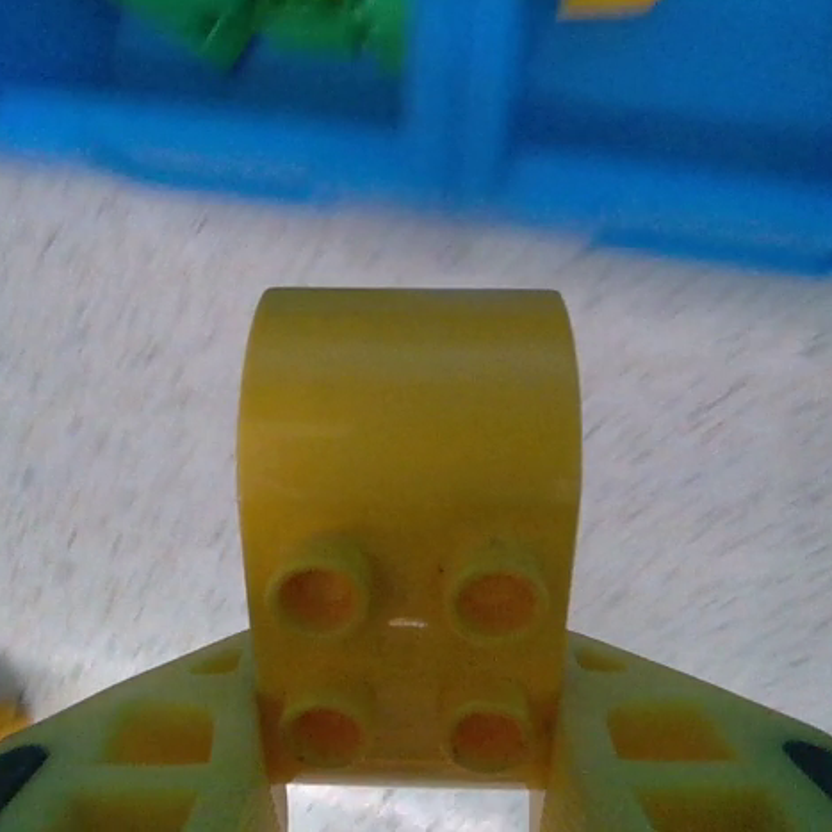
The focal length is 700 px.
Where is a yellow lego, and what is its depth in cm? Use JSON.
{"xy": [407, 654], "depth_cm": 7.1}
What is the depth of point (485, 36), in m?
0.152
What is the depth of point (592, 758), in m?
0.061
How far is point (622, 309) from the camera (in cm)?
23.7
